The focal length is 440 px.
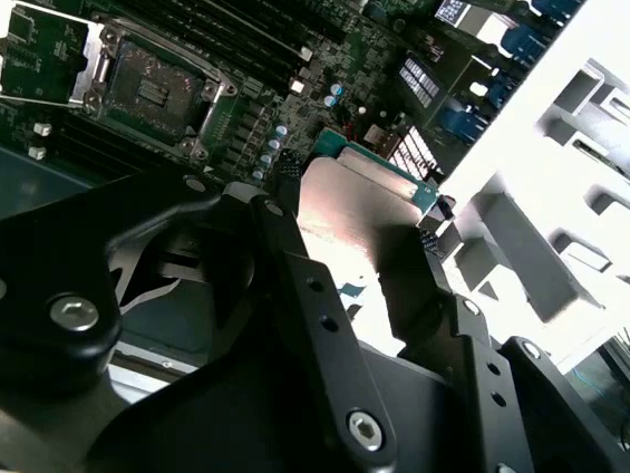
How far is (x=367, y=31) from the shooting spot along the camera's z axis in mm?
299

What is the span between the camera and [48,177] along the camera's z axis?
1.093 ft

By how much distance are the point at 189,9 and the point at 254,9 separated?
42 mm

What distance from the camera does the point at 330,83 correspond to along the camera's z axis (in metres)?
0.315

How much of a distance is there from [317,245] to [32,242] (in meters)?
0.092

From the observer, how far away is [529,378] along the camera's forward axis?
102mm

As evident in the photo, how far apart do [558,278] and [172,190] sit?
0.268 metres

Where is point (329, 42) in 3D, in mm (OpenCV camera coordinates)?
(10, -131, 302)

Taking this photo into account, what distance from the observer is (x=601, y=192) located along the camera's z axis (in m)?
0.382

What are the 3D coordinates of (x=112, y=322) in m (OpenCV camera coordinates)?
(-0.030, 0.013, 0.065)

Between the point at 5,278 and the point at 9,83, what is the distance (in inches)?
12.71

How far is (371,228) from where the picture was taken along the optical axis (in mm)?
147

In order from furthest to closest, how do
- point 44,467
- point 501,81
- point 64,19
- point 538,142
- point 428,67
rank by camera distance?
point 538,142 → point 64,19 → point 428,67 → point 501,81 → point 44,467

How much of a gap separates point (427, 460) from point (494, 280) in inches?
14.55

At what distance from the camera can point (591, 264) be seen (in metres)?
0.413

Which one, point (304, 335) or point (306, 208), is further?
point (306, 208)

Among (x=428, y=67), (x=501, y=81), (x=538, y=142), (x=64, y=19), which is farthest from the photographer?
(x=538, y=142)

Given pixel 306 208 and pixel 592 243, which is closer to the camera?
pixel 306 208

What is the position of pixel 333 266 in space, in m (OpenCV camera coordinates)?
(0.007, 0.010, 0.155)

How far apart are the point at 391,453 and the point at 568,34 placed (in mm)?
167

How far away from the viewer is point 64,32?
0.295 metres

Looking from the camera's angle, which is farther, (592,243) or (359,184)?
(592,243)

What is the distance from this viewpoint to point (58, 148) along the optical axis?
334 mm
